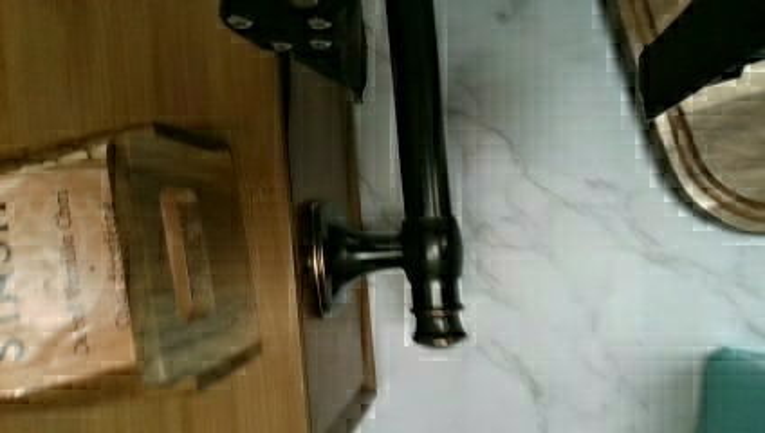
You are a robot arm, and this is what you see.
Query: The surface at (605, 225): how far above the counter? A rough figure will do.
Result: Its height is 0 centimetres.
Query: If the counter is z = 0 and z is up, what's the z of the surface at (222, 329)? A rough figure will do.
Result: It's 16 centimetres up.
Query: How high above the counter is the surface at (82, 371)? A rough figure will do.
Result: Its height is 17 centimetres.
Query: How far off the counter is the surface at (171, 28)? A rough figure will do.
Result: It's 13 centimetres up.
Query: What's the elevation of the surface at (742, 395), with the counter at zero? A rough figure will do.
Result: It's 3 centimetres up.
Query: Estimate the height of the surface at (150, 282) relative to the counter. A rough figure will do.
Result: It's 19 centimetres up.
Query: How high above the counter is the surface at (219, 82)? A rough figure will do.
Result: Its height is 13 centimetres.
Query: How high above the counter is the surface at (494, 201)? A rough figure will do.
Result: It's 0 centimetres up.
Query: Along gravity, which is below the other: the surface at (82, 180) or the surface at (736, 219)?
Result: The surface at (736, 219) is lower.
